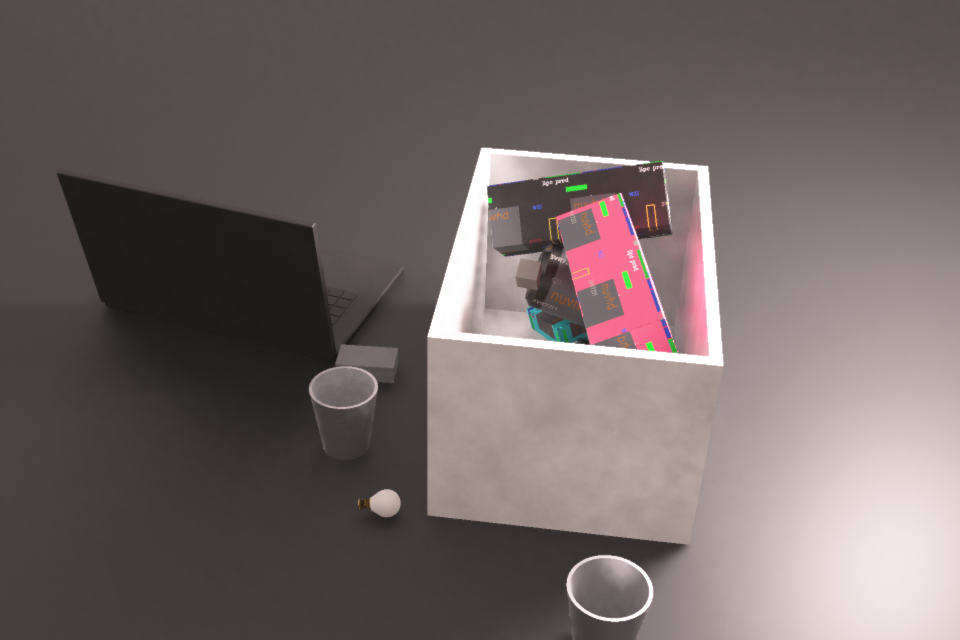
Estimate depth: the cup @ (607, 598).
[A] 2.91 meters
[B] 2.05 meters
[C] 1.01 meters
[D] 1.44 meters
Answer: [C] 1.01 meters
Estimate, in the real 3D scene, the distance from the bulb @ (382, 503) to the cup @ (607, 598).
[A] 0.15 meters
[B] 0.09 meters
[C] 0.24 meters
[D] 0.39 meters
Answer: [C] 0.24 meters
how far away is the block @ (528, 274) from the camera in this shot
[A] 1.19 meters
[B] 2.44 meters
Answer: [A] 1.19 meters
i need the depth for the point at (425, 414)
[A] 2.55 meters
[B] 1.27 meters
Answer: [B] 1.27 meters
how far is it the block @ (528, 274) to the point at (94, 515)
[A] 0.19 meters
[B] 0.50 meters
[C] 0.31 meters
Answer: [B] 0.50 meters
How far from the camera would you say the bulb @ (382, 503) is?
[A] 2.26 meters
[B] 1.12 meters
Answer: [B] 1.12 meters
Depth of the point at (94, 515) from the viewer?
[A] 1.12 meters
[B] 2.02 meters
Answer: [A] 1.12 meters
Along the optical axis, what's the offset from the point at (43, 568) to the point at (122, 220)?
[A] 0.44 meters
[B] 0.86 meters
[C] 0.23 meters
[D] 0.12 meters
Answer: [C] 0.23 meters
